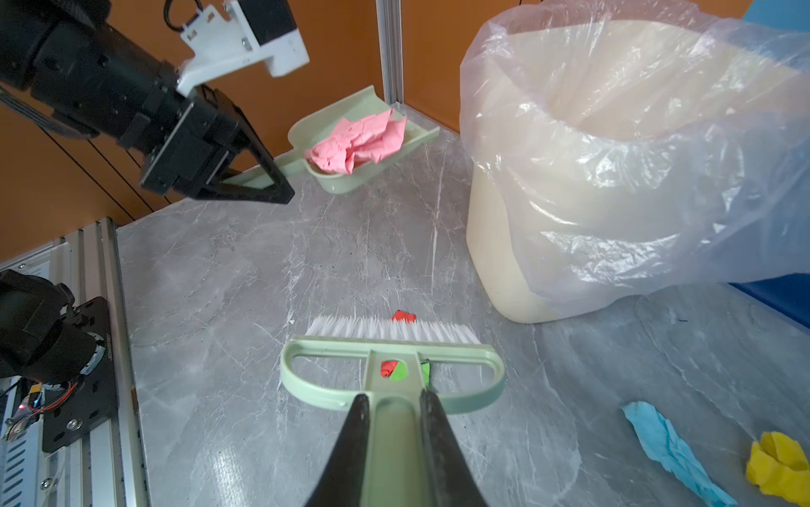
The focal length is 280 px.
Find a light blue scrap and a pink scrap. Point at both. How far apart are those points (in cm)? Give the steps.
Light blue scrap: pixel (665, 446), depth: about 28.9 cm
Pink scrap: pixel (367, 140), depth: about 26.9 cm
Offset across the image: about 41.4 cm
Depth offset = 28.9 - 26.9 = 2.0 cm
Total distance = sqrt(offset across the image^2 + depth offset^2) = sqrt(41.4^2 + 2.0^2) = 41.4 cm
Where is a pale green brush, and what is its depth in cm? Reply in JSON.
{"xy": [386, 483], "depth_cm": 6.0}
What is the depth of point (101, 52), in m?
0.159
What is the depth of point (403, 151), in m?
0.271
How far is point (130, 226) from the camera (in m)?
0.561
